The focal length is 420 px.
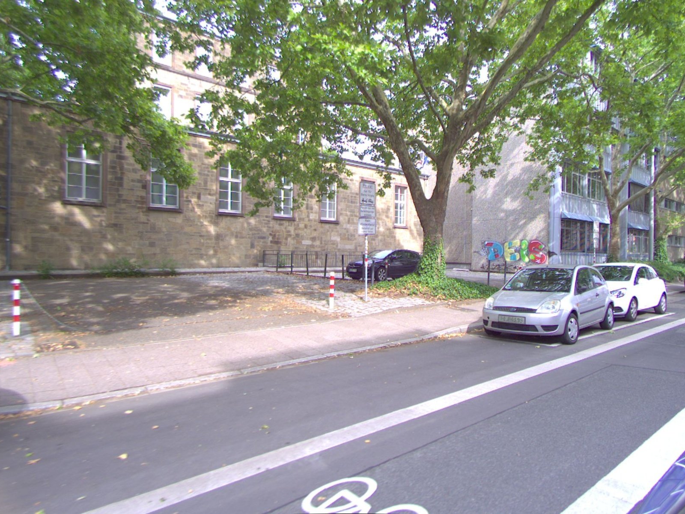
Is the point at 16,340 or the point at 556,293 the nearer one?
the point at 16,340

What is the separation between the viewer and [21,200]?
60.3ft

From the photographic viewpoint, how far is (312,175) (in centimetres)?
2029

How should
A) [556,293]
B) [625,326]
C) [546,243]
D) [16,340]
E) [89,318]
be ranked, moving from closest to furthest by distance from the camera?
[16,340], [556,293], [89,318], [625,326], [546,243]

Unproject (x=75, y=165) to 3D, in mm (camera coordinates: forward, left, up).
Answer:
(19825, 12348, 4092)

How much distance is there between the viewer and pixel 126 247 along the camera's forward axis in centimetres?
2101

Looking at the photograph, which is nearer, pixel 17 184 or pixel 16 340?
pixel 16 340

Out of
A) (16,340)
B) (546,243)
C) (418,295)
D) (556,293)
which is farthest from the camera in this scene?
(546,243)

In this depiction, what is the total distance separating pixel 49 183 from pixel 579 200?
30.8m

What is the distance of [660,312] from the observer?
12.1 m

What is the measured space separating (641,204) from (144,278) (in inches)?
1561

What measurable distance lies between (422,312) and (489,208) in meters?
22.7

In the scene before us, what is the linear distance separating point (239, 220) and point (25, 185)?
32.6 ft

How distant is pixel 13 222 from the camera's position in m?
18.2

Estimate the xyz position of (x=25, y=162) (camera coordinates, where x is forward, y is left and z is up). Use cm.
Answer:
(1842, 1364, 389)

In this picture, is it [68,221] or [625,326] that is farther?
[68,221]

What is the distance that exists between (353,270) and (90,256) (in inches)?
488

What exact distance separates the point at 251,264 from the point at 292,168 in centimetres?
795

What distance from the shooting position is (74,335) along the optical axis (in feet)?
23.8

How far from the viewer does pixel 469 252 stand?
106ft

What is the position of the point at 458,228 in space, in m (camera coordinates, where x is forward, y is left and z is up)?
(33.07, -9.07, 2.19)

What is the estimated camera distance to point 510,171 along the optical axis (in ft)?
97.2

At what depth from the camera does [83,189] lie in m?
19.9
